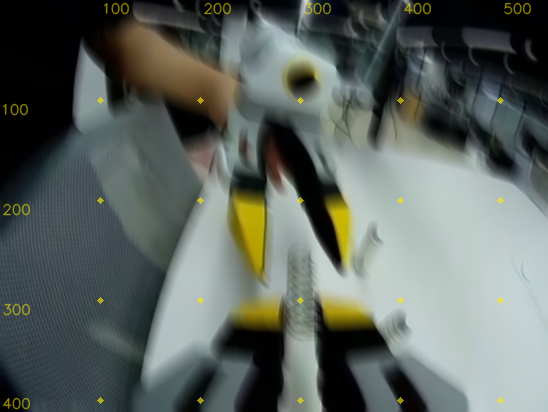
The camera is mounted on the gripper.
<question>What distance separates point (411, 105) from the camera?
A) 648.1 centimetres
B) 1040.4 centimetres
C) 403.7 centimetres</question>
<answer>C</answer>
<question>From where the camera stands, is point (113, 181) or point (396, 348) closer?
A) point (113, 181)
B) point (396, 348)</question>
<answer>B</answer>
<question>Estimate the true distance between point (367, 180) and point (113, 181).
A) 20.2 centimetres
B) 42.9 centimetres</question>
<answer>B</answer>
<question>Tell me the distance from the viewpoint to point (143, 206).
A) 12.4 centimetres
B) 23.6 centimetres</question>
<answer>B</answer>
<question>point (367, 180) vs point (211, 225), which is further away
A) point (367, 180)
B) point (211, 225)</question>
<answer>A</answer>
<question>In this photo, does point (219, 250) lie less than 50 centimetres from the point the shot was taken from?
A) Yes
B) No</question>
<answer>A</answer>
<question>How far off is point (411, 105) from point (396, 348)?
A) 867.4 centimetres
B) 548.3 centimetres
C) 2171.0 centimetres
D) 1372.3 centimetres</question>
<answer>B</answer>
